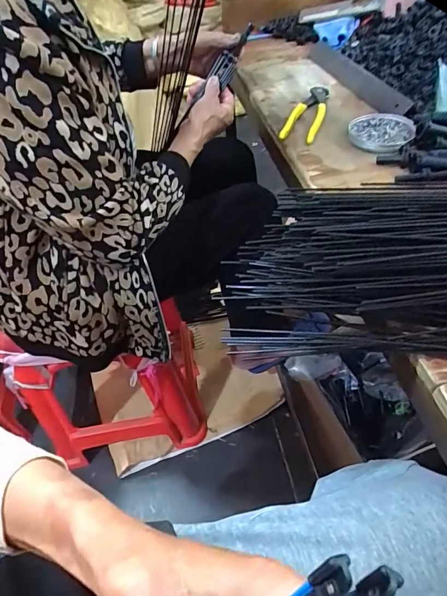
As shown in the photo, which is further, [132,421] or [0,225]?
[132,421]

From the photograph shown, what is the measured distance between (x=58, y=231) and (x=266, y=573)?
1.376 ft

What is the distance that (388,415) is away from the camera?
838 millimetres

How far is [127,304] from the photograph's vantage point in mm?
601

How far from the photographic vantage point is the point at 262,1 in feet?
2.75

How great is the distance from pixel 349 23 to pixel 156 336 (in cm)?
74.3

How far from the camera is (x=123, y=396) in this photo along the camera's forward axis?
3.638 ft

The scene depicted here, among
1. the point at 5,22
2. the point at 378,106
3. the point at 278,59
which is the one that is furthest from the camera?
the point at 278,59

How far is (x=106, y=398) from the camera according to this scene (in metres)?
1.11

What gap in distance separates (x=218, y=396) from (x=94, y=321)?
59.2 cm

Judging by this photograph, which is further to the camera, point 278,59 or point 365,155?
point 278,59

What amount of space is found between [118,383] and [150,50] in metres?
0.83

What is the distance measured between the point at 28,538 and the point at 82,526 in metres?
0.06

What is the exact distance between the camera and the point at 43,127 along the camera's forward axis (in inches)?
15.46

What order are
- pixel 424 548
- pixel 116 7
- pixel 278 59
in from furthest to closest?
pixel 116 7 → pixel 278 59 → pixel 424 548

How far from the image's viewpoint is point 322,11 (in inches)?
33.17

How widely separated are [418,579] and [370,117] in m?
0.55

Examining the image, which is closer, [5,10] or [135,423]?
[5,10]

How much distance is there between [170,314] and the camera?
1.26m

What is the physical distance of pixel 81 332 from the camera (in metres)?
0.60

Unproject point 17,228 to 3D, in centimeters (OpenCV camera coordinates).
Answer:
(-26.8, -9.0, 50.8)

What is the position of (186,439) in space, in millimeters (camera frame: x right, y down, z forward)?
(-98, 368, 1020)

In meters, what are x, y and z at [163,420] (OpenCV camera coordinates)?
(-0.143, 0.291, 0.932)
